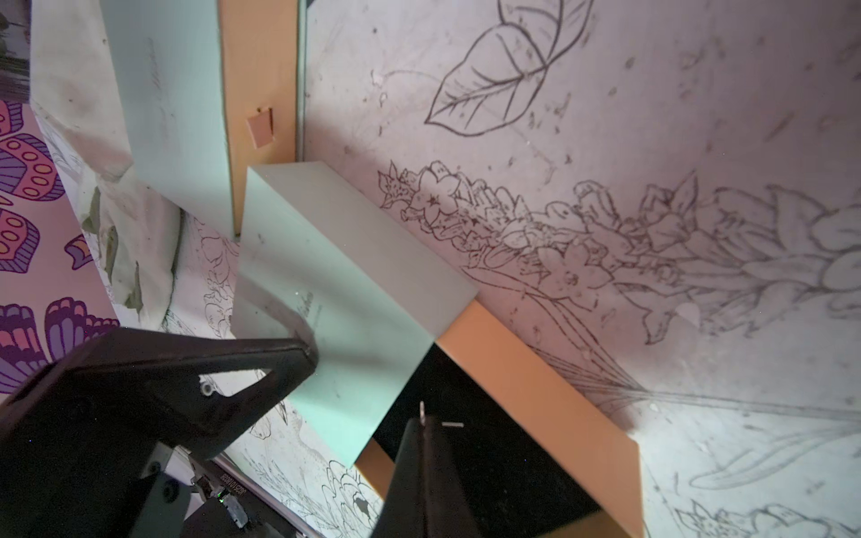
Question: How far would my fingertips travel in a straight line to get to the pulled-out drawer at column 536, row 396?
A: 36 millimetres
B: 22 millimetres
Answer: A: 36 millimetres

